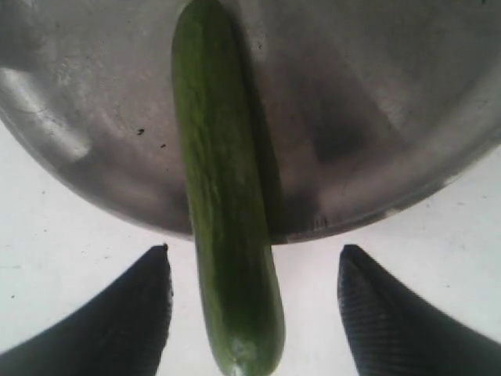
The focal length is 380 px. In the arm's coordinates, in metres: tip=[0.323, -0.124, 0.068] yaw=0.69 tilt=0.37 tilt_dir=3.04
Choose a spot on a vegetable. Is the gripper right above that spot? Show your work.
Vegetable: at (228, 197)
Going straight down, the gripper lands at: (282, 233)
Gap right in the image ≈ -0.019 m
Gap up in the image ≈ 0.018 m
Image right, in the arm's axes = (cos(yaw), sin(yaw)) = (cos(0.69), sin(0.69)) = (0.771, 0.637)
Image up, in the arm's axes = (-sin(yaw), cos(yaw)) = (-0.637, 0.771)
Move = gap right × image right + gap up × image up = -0.019 × (0.771, 0.637) + 0.018 × (-0.637, 0.771) = (-0.026, 0.002) m
Target = tip + move = (0.323, -0.124) + (-0.026, 0.002) = (0.297, -0.122) m
Distance to move = √((-0.026)² + 0.002²) = 0.026 m
Lined up (within 0.02 m)? 0.026 ≥ 0.02, so no
